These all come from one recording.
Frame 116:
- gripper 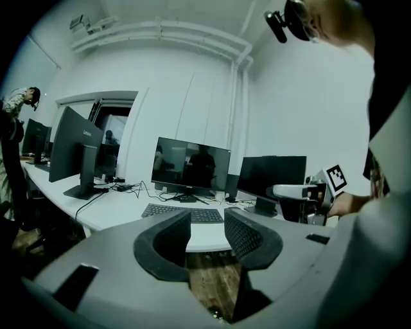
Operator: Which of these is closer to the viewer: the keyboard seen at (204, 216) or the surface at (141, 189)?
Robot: The keyboard seen at (204, 216).
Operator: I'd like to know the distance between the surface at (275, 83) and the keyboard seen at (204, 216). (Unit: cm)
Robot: 167.8 centimetres.
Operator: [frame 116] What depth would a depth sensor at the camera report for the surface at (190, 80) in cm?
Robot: 101.5 centimetres.
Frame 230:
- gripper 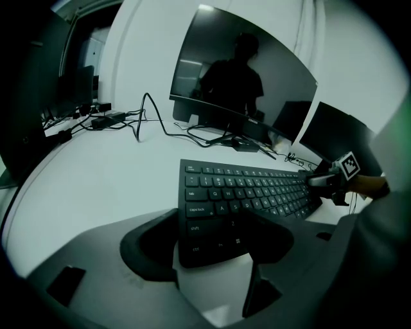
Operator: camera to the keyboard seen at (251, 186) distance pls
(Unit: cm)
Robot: 13.1 centimetres.
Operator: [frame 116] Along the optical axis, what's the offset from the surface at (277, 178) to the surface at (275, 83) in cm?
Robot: 33.0 centimetres.
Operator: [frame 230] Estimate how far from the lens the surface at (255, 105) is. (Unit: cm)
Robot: 30.4 centimetres.
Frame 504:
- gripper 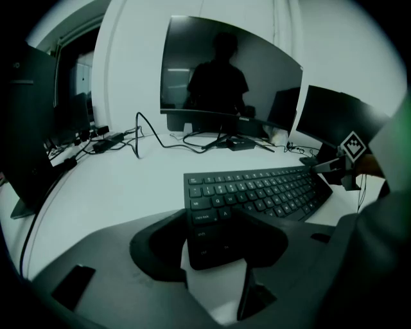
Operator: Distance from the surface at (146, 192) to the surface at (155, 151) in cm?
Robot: 16.6 centimetres.
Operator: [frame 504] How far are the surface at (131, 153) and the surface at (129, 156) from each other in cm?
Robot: 1.6 centimetres.
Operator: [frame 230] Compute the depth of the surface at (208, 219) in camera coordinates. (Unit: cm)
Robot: 9.8 centimetres.
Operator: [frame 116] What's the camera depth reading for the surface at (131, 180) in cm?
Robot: 83.0 centimetres.
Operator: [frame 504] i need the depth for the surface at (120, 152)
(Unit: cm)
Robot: 25.0 centimetres.
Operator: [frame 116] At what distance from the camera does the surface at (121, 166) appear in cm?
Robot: 79.5 centimetres.
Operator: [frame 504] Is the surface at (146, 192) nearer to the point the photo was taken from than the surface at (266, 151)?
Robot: Yes.
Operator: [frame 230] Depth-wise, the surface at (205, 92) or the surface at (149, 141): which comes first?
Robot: The surface at (149, 141).
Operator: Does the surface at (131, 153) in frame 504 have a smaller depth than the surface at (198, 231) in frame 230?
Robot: No.
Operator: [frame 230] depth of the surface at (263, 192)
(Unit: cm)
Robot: 13.1 centimetres.
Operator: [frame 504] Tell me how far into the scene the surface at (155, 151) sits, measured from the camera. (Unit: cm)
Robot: 27.8 centimetres.
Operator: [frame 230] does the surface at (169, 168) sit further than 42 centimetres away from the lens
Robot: No.
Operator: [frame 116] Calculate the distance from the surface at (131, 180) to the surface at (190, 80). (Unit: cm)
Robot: 139.0 centimetres.
